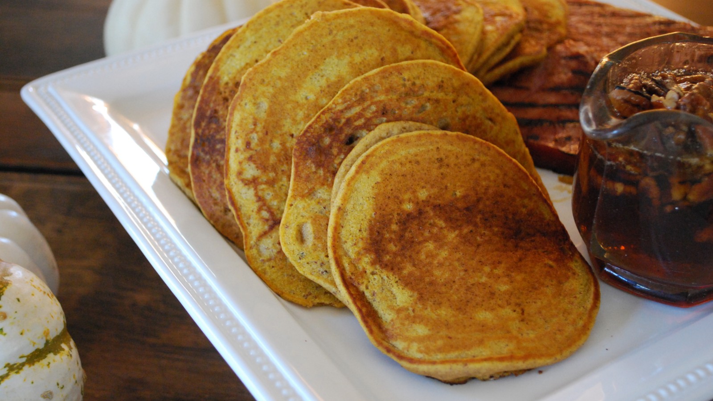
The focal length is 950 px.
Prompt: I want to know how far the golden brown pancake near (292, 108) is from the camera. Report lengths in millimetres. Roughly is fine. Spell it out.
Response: three hundred forty-eight millimetres

